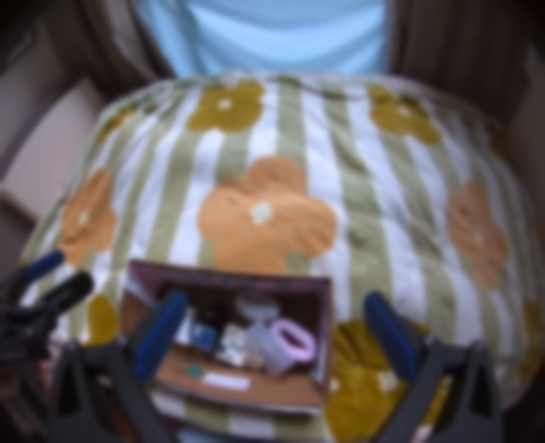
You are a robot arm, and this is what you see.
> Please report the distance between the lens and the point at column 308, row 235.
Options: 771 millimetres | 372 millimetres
372 millimetres
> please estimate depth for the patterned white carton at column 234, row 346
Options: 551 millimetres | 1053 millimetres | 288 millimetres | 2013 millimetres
288 millimetres
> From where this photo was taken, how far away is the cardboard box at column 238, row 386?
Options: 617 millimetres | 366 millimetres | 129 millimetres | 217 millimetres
217 millimetres
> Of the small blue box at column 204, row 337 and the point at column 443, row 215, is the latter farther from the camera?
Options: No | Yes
Yes
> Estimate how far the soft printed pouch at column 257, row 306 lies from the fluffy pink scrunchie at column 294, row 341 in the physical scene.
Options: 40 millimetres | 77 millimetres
77 millimetres
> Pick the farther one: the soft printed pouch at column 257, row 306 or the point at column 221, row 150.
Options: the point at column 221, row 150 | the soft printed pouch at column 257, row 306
the point at column 221, row 150
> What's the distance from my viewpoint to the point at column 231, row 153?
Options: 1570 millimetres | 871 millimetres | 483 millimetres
483 millimetres
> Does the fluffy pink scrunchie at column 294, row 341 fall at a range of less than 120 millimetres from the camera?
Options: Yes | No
No
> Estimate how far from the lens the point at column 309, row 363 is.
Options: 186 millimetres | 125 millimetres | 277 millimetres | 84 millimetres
277 millimetres
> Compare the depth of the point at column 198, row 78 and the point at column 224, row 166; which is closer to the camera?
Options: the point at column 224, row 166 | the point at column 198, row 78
the point at column 224, row 166
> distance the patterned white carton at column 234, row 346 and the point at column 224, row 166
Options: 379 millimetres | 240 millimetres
379 millimetres
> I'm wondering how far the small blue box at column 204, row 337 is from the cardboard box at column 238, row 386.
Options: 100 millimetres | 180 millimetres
100 millimetres
